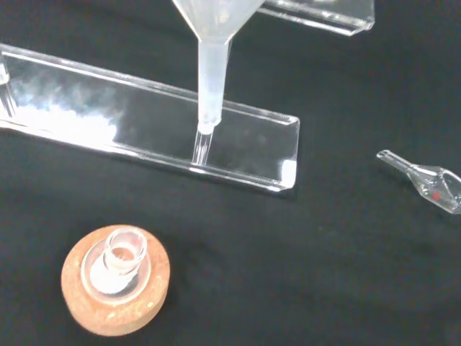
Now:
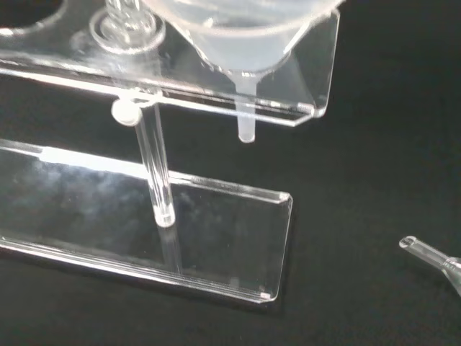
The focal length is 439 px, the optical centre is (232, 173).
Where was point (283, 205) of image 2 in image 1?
[292, 126]
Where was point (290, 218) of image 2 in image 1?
[299, 135]
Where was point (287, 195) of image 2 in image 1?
[296, 118]
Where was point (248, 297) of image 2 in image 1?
[272, 186]
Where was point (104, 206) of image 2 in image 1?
[153, 118]
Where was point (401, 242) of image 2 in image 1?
[378, 154]
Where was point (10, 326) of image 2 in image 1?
[94, 199]
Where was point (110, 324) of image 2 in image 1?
[172, 199]
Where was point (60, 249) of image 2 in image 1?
[124, 146]
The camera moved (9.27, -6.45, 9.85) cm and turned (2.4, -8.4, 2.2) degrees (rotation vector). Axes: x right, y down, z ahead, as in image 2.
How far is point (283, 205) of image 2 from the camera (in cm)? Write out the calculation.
Match in image 1: (292, 126)
Lens distortion: small
Without the rotation = (292, 126) rotated by (-2.4, 8.4, -2.2) degrees = (357, 140)
Parallax in x = 357 - 283 = 74 px
Pixels from centre = 357 - 232 = 125 px
Depth = (focal length × move right - pixels from centre × move ahead) / parallax = (439 × 9.27 - 125 × 9.85) / 74 = (4069.53 - 1231.25) / 74 = 2838.28 / 74 = 38.4 cm
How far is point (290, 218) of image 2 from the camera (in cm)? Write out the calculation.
Match in image 1: (299, 135)
Lens distortion: small
Without the rotation = (299, 135) rotated by (-2.4, 8.4, -2.2) degrees = (365, 149)
Parallax in x = 365 - 290 = 75 px
Pixels from centre = 365 - 232 = 133 px
Depth = (focal length × move right - pixels from centre × move ahead) / parallax = (439 × 9.27 - 133 × 9.85) / 75 = (4069.53 - 1310.05) / 75 = 2759.48 / 75 = 36.8 cm
